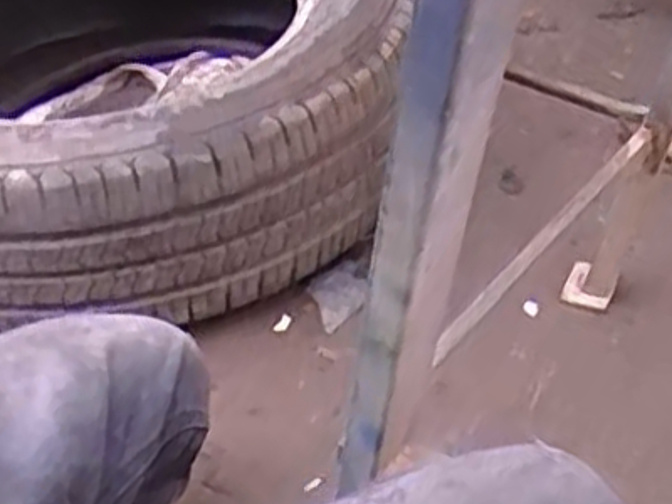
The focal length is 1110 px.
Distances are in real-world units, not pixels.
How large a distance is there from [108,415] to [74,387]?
26mm

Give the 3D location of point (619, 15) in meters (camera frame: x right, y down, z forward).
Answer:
(0.368, -0.305, 1.452)

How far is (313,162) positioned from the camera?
97.2 cm

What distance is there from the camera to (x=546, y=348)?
1.00 m

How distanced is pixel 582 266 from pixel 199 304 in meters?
0.36

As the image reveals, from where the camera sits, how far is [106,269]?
3.117 feet

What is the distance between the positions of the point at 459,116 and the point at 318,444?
0.53 m

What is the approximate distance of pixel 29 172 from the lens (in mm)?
911

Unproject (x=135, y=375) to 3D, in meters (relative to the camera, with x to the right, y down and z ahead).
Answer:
(-0.131, 0.081, 0.720)

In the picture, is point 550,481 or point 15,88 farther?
point 15,88

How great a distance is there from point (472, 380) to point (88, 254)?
0.35m

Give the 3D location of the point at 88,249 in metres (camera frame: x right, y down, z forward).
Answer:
(-0.208, -0.001, 0.935)

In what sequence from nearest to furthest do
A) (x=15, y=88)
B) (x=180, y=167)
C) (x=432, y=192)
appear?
(x=432, y=192) → (x=180, y=167) → (x=15, y=88)

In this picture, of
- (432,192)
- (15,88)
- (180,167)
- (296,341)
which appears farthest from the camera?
(15,88)

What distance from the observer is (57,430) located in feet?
1.98

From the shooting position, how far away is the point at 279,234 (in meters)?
0.98

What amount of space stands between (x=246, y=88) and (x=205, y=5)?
0.47 meters

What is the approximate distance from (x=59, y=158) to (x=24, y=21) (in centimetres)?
54.8

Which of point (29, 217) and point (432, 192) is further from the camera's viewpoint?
point (29, 217)

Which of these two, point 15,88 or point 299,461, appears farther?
point 15,88

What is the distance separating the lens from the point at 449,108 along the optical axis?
45.6cm

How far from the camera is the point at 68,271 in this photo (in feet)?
3.12

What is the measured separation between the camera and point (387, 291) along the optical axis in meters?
0.54
